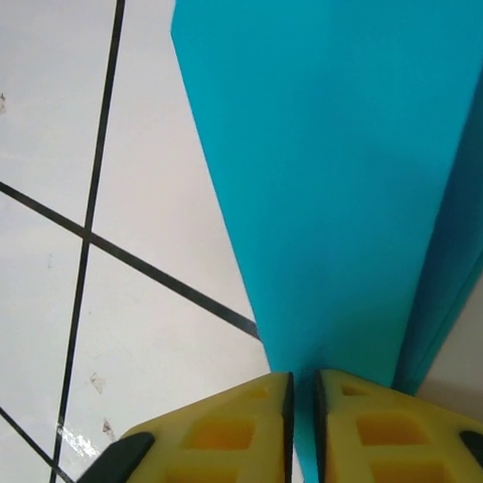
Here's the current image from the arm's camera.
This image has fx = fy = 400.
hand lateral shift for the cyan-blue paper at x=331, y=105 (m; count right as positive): 0.005
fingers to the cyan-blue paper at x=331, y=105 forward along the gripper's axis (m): 0.016
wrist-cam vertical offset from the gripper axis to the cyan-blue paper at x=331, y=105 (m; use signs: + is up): 0.062
